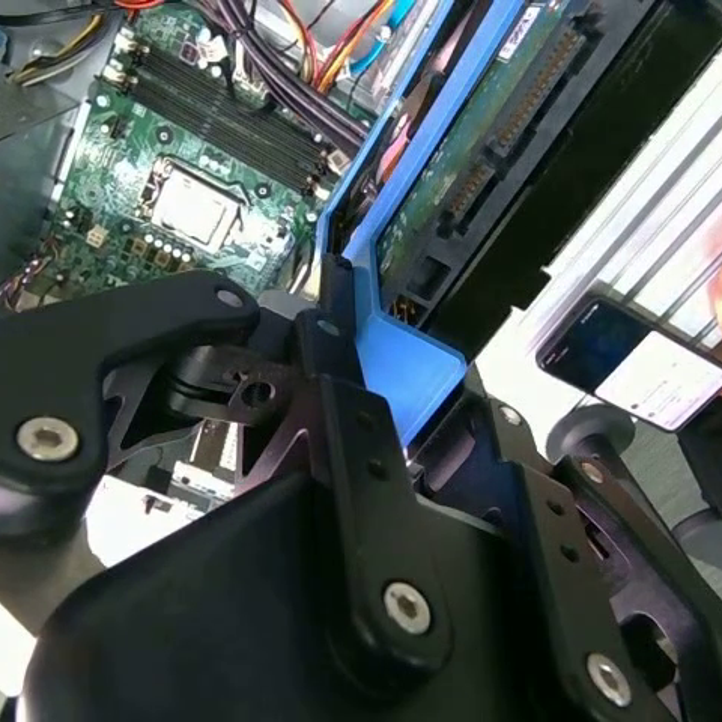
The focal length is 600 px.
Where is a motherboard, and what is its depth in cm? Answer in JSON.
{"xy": [191, 176], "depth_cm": 40.8}
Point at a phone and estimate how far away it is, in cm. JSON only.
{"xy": [606, 352], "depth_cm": 49.1}
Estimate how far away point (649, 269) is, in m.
0.467
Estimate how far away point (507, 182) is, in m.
0.118
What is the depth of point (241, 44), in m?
0.315
